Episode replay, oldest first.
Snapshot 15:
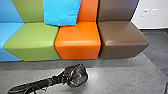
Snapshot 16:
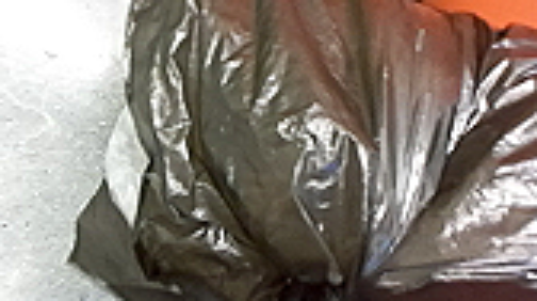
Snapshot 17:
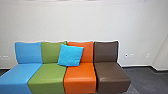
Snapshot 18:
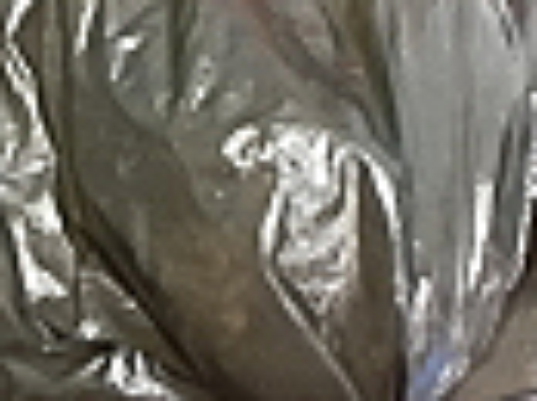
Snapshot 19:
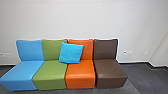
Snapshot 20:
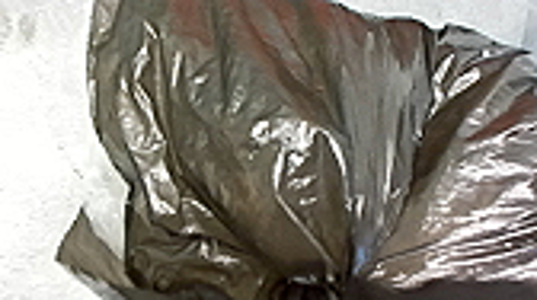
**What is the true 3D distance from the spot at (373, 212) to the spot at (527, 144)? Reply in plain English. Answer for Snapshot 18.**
Straight-line distance, the spot at (373, 212) to the spot at (527, 144): 47 millimetres.

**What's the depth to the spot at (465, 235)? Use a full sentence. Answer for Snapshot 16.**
The depth at the spot at (465, 235) is 124 millimetres.

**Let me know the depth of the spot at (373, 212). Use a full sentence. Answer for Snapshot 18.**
From the lens, the spot at (373, 212) is about 120 millimetres away.

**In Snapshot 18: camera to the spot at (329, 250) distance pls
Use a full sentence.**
The distance from the camera to the spot at (329, 250) is 120 millimetres.

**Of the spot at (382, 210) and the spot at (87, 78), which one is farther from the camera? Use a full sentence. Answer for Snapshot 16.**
Comparing the spot at (382, 210) and the spot at (87, 78), the more distant object is the spot at (87, 78).

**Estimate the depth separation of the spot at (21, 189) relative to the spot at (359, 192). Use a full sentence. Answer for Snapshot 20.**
Along the optical axis, the spot at (21, 189) lies beyond the spot at (359, 192) by 474 millimetres.

